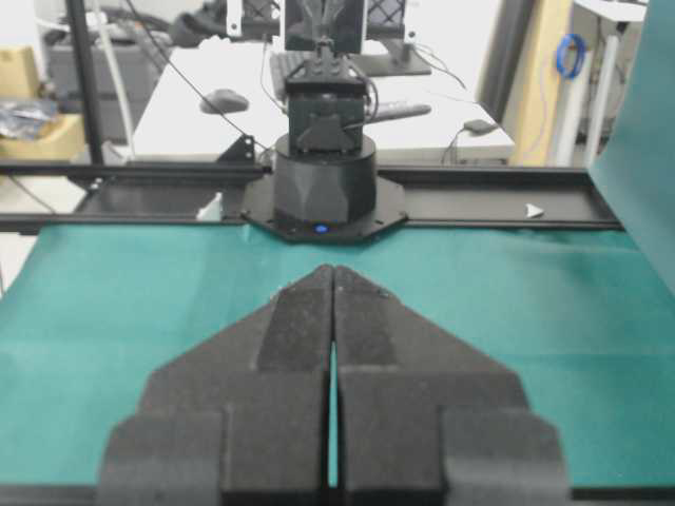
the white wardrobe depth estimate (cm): not found
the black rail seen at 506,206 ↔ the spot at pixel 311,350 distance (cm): 81.4
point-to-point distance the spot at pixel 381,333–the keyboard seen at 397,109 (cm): 112.5
